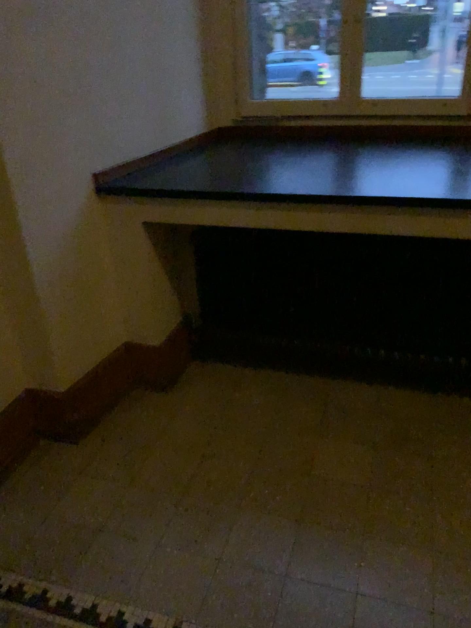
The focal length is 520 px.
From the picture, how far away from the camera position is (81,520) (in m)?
1.71

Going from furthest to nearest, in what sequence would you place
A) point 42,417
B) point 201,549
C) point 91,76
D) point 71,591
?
point 42,417 → point 91,76 → point 201,549 → point 71,591

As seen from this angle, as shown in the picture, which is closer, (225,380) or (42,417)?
(42,417)

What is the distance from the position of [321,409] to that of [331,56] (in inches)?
63.8

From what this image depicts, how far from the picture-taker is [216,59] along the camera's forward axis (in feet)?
8.45

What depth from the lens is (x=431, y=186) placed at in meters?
1.85

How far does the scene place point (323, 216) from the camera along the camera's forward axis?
1.76 meters

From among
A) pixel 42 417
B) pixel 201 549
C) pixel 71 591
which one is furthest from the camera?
pixel 42 417

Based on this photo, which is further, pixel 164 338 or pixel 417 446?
pixel 164 338

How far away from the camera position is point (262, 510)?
171 centimetres

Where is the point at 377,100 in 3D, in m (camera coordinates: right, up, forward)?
(0.67, 0.97, 2.46)

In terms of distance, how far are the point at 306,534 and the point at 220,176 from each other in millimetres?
1680

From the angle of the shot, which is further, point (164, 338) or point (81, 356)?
point (164, 338)

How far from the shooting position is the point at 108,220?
204 centimetres

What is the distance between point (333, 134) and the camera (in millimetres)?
2623

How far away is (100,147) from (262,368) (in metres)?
1.18

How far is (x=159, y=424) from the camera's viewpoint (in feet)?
6.95

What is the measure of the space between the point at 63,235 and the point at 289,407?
1.12 m

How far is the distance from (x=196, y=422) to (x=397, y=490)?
81 cm

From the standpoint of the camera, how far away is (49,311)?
1857 millimetres

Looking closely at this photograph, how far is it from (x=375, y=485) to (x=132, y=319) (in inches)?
45.6

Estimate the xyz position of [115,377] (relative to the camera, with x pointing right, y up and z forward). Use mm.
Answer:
(-505, -299, 2221)

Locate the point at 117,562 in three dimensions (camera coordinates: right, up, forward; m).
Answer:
(-0.35, -0.76, 1.57)
